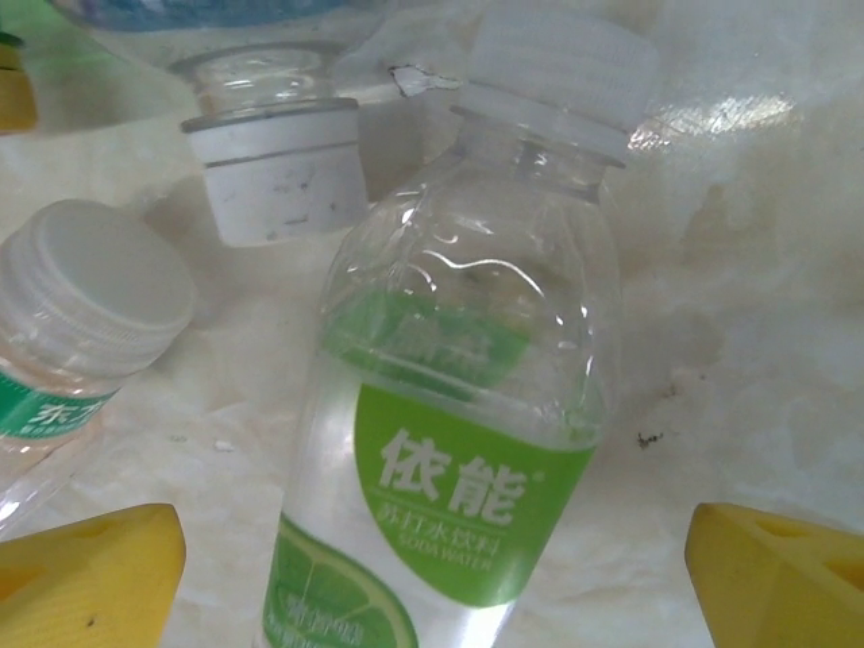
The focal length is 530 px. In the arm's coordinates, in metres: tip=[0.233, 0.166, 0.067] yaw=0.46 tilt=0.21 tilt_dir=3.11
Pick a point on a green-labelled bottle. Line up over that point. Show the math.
Green-labelled bottle: at (466, 444)
Going straight down, the gripper lands at: (438, 519)
Offset right in the picture ≈ 0.005 m
Offset up in the picture ≈ 0.015 m
Picture right, in the arm's axes = (cos(yaw), sin(yaw)) = (cos(0.46), sin(0.46)) = (0.896, 0.444)
Picture up, in the arm's axes = (-sin(yaw), cos(yaw)) = (-0.444, 0.896)
Move = offset right × picture right + offset up × picture up = 0.005 × (0.896, 0.444) + 0.015 × (-0.444, 0.896) = (-0.002, 0.016) m
Goal = tip + move = (0.233, 0.166) + (-0.002, 0.016) = (0.231, 0.182) m
Distance to move = √((-0.002)² + 0.016²) = 0.016 m
Lined up already (within 0.02 m)? 0.016 < 0.02, so yes
